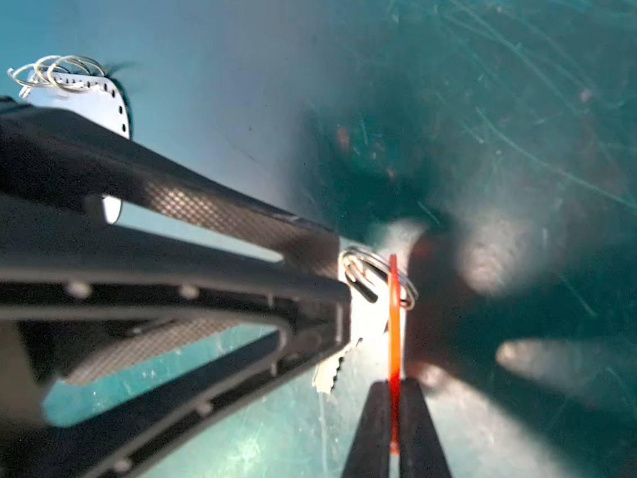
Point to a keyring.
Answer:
(376,260)

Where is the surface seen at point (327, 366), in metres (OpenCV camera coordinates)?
(0.005, 0.040, 0.139)

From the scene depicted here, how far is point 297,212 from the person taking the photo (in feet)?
0.441

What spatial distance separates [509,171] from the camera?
0.081 metres

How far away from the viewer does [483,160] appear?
85 millimetres

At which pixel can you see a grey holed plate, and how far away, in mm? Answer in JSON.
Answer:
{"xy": [107, 113], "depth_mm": 217}

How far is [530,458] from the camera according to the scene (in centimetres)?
9.5

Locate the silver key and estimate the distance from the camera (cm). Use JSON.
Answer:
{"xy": [334, 372], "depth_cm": 13.8}

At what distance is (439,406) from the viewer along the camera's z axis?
11.1cm

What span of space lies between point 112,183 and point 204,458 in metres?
0.167

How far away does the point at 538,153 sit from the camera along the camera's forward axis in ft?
0.250

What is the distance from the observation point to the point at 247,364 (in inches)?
3.56

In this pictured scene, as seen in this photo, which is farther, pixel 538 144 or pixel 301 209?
pixel 301 209

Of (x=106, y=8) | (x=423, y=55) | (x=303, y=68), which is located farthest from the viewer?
(x=106, y=8)

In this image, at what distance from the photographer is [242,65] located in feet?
0.454

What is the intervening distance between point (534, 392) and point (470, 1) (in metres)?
0.090

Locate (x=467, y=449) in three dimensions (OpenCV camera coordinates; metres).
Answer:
(0.042, 0.054, 0.107)

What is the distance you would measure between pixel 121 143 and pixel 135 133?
11.6 centimetres

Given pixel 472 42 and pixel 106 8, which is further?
pixel 106 8

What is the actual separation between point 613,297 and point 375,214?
62mm

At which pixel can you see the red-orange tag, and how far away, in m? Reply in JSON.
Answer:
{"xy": [393, 339], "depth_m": 0.095}

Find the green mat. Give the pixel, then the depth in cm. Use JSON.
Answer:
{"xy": [633, 47], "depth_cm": 5.9}
